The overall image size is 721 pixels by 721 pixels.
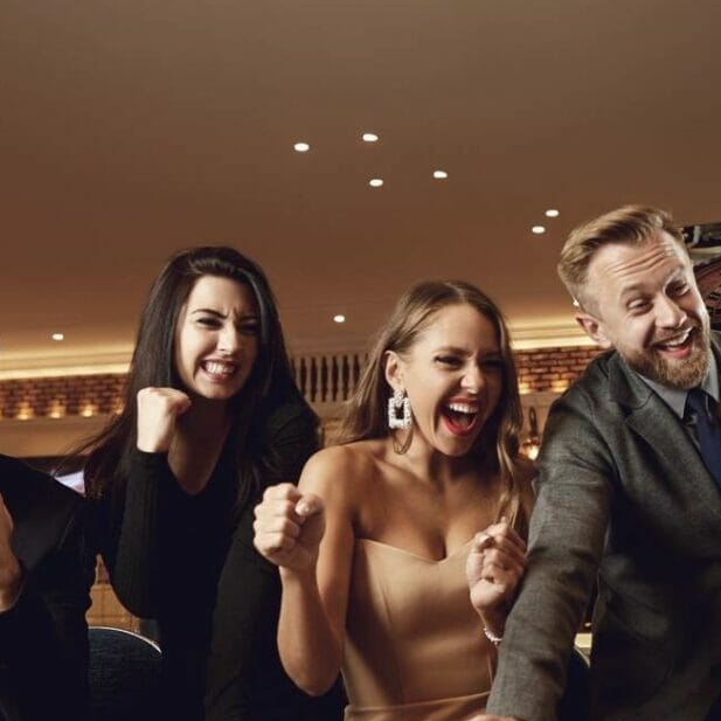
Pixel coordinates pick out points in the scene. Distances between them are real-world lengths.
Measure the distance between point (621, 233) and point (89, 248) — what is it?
23.8ft

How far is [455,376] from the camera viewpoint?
2.40m

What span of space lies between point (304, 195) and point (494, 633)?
6034 mm

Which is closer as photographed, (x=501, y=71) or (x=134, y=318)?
(x=501, y=71)

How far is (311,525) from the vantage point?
2.07 m

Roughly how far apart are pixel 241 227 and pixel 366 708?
21.6 ft

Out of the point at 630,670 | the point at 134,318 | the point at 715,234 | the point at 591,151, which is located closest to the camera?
the point at 630,670

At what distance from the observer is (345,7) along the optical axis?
553 centimetres

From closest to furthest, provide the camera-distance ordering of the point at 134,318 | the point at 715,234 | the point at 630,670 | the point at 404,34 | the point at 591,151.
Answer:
the point at 630,670, the point at 715,234, the point at 404,34, the point at 591,151, the point at 134,318

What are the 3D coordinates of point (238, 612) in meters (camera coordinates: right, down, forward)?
(-0.25, 0.52, 2.35)

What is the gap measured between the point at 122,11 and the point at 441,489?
3846mm

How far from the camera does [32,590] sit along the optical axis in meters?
2.14

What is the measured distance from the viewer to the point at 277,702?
2.32 m

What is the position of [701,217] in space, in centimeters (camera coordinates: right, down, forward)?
(251, -105, 820)

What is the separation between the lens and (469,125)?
6797 mm

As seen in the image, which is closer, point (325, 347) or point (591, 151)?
point (591, 151)

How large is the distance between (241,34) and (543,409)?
628 centimetres

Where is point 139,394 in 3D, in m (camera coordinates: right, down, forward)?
(-0.48, 0.08, 2.51)

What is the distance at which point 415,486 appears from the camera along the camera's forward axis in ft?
8.35

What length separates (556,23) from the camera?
558cm

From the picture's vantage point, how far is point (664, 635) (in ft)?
7.24

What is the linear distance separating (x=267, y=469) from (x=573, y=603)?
812 mm
